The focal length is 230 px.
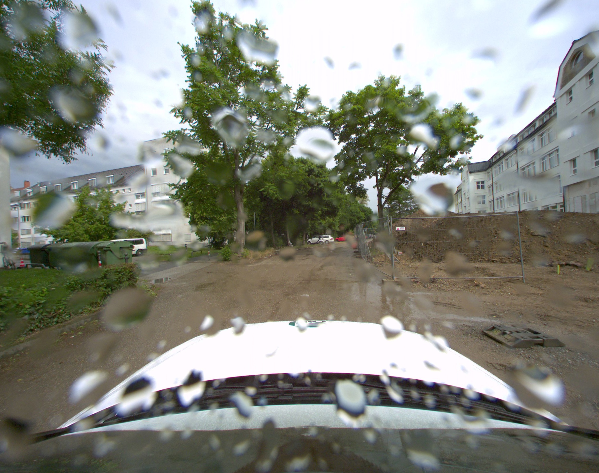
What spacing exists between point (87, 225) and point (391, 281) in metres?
34.6

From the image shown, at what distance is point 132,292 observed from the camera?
569cm

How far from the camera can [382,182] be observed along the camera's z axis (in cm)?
1504

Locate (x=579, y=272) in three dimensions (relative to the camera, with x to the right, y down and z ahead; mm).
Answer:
(8825, 1105, 6956)

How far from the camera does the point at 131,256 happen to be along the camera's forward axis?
1049cm

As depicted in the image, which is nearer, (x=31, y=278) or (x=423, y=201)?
(x=31, y=278)

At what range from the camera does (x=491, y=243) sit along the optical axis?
1017cm

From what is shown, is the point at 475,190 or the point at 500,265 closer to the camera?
the point at 500,265

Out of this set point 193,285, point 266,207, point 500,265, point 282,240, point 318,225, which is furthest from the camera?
point 318,225

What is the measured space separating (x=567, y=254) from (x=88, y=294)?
48.3 ft

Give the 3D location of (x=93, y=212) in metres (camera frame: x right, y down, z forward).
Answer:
(-24.77, -2.89, 27.76)

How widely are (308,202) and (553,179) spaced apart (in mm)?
39895

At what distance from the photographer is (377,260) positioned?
1164cm

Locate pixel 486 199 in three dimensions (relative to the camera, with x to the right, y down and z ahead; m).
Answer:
(49.89, -9.81, 59.17)

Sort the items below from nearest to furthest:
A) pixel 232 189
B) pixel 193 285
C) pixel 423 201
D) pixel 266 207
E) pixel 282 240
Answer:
pixel 193 285, pixel 232 189, pixel 266 207, pixel 282 240, pixel 423 201

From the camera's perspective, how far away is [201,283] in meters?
7.63

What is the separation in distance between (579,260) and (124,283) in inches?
568

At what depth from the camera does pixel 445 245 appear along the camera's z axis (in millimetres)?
12204

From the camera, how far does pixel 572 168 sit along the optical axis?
24.7 m

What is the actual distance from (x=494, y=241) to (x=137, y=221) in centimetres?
5221

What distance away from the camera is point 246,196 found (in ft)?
54.7

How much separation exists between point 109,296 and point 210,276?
13.2 ft
